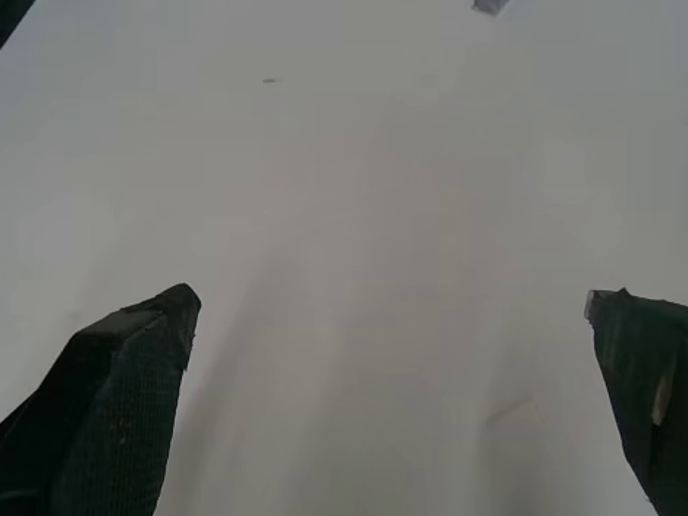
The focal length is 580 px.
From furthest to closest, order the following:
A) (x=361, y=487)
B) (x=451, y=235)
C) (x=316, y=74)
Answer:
(x=316, y=74), (x=451, y=235), (x=361, y=487)

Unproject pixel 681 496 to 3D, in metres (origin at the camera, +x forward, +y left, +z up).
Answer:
(0.073, -0.043, -0.031)

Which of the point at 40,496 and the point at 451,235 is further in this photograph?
the point at 451,235

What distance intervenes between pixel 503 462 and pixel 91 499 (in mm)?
109

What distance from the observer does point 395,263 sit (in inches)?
7.08

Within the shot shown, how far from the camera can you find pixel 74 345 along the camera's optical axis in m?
0.074

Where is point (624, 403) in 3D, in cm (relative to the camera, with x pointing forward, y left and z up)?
(8.8, -4.3, -2.3)

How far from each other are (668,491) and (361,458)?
8.4 centimetres

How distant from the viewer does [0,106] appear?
0.765 feet

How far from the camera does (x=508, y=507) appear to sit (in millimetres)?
138

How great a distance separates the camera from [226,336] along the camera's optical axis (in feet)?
0.552

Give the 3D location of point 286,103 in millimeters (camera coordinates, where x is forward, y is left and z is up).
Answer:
(222, 22, 59)

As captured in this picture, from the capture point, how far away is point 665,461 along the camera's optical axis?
7.6 centimetres

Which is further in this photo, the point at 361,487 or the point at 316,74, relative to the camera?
the point at 316,74

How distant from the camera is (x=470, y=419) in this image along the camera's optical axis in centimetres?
15.1

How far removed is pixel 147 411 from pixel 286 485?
7.4 cm

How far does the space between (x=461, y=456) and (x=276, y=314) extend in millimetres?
65

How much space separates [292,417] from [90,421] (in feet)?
0.314

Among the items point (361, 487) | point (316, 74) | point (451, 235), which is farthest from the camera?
point (316, 74)

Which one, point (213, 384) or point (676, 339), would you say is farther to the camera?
point (213, 384)

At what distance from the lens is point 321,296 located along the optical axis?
0.175 m

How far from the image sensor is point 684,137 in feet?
0.681

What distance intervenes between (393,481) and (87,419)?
9.8 centimetres
